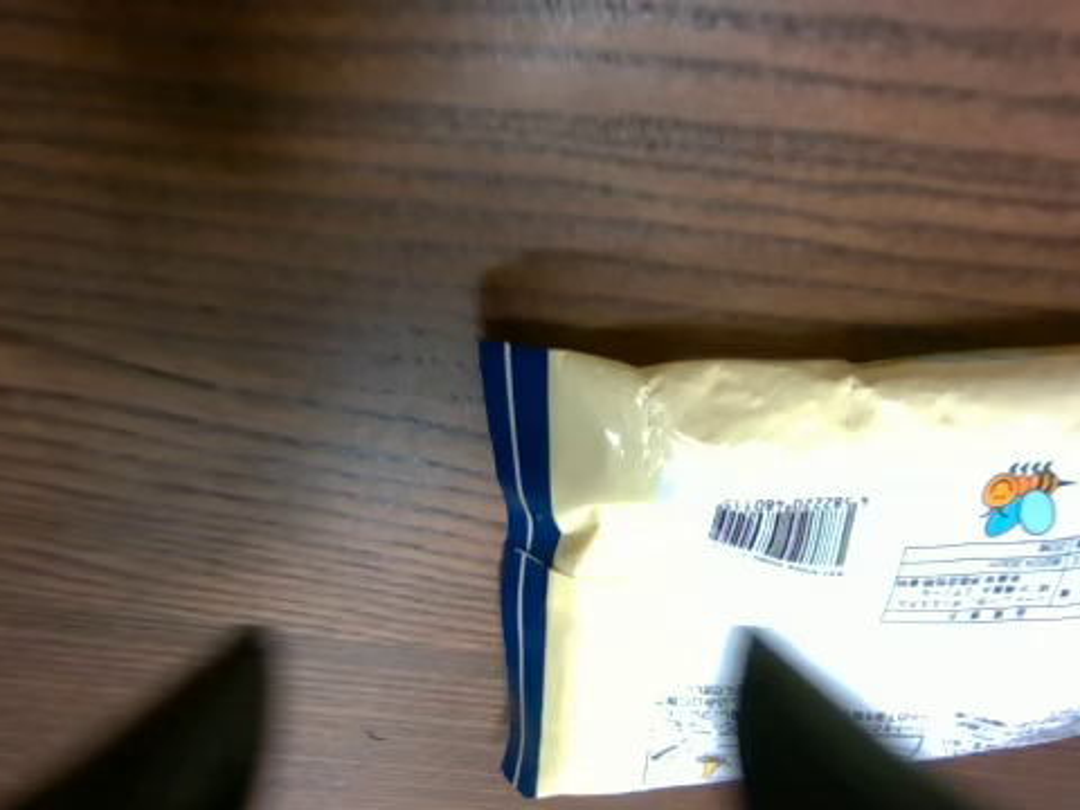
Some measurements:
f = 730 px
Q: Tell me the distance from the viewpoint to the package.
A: The picture puts the package at a depth of 13.4cm.
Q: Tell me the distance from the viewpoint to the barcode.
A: The picture puts the barcode at a depth of 13.4cm.
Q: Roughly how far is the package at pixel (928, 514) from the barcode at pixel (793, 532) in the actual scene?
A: The actual distance between the package at pixel (928, 514) and the barcode at pixel (793, 532) is close to 2.5cm.
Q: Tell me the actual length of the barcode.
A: The estimated length of the barcode is 2.6cm.
